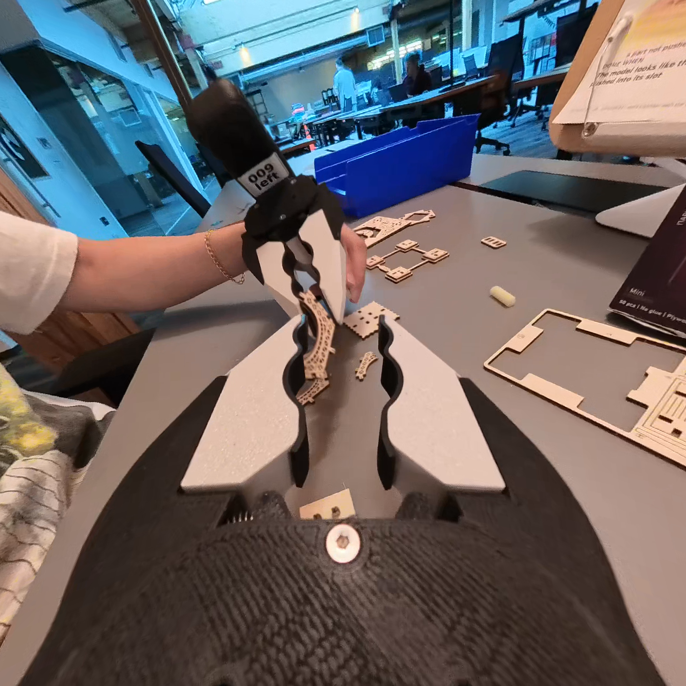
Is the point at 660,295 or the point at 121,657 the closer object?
the point at 121,657

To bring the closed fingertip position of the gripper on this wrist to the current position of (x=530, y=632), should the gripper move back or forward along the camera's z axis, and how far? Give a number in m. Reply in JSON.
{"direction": "back", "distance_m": 0.112}

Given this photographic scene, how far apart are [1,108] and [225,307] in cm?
526.0

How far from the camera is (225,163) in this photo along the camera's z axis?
0.742 ft

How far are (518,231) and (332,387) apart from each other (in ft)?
1.063

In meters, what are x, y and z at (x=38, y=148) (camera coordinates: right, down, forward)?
(-3.709, -2.368, 3.509)

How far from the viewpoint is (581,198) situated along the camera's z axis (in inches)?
15.66

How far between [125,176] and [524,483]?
6146 mm

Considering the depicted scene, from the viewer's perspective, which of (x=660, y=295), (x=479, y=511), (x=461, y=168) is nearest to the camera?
(x=479, y=511)

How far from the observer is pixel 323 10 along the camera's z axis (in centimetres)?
494.0

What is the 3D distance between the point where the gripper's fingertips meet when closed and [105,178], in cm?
604.7

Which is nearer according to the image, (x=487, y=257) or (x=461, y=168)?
(x=487, y=257)

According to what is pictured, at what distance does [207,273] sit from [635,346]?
0.417m

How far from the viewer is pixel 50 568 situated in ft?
0.608

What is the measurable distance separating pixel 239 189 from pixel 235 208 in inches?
16.35

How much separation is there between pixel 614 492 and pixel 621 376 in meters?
0.083

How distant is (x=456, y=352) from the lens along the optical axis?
23.9 cm

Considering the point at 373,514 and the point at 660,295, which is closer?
the point at 373,514

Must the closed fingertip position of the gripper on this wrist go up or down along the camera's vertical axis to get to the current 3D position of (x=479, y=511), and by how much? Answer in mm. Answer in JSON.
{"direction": "down", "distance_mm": 49}

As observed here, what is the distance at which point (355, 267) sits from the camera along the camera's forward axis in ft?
0.868

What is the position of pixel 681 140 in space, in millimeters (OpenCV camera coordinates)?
(244, -146, 208)

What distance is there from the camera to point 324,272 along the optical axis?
20.4 cm

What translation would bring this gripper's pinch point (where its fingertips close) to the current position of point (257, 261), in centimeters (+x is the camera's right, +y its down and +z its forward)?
(-7.0, -5.3, 8.4)

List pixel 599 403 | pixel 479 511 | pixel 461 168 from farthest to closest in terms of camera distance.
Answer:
pixel 461 168 > pixel 599 403 > pixel 479 511

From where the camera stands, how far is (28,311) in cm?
31.3

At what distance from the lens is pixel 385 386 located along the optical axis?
111 millimetres

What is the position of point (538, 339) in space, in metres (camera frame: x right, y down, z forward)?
(0.155, -0.002, 0.228)
